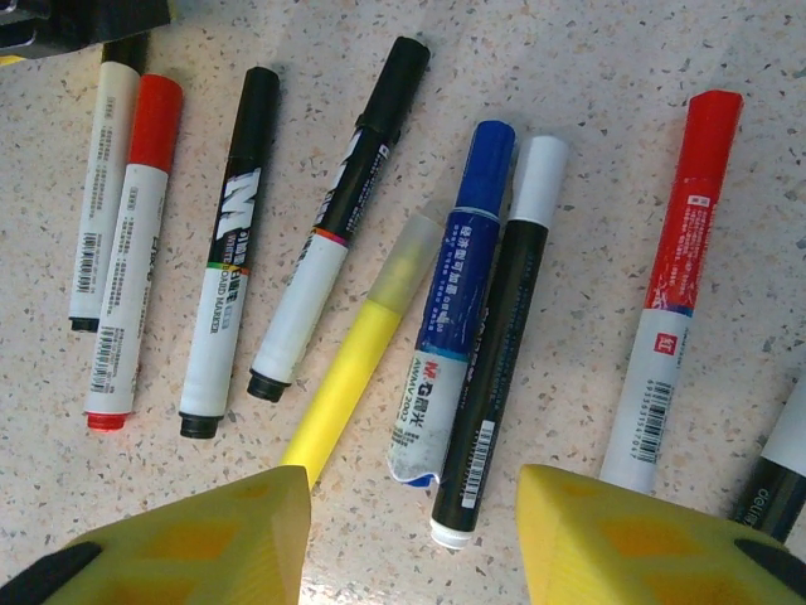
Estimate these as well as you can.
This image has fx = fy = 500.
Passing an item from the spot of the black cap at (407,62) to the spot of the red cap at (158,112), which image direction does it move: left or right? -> Left
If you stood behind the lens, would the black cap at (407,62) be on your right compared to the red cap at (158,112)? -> Yes
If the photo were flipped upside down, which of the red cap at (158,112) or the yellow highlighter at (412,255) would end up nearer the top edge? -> The yellow highlighter
